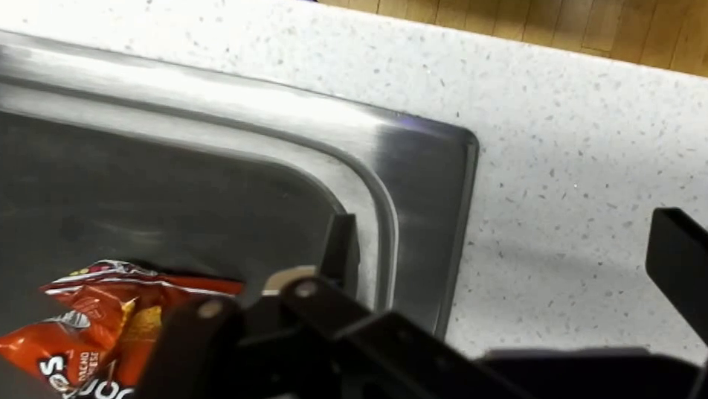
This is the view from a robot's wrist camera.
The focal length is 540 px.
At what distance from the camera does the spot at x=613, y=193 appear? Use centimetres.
24.8

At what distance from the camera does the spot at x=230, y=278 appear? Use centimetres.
43.9

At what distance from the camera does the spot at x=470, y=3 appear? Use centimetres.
105.0

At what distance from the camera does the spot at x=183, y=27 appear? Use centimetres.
25.7

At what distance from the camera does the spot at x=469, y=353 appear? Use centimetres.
28.4

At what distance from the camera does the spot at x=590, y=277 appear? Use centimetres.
26.2

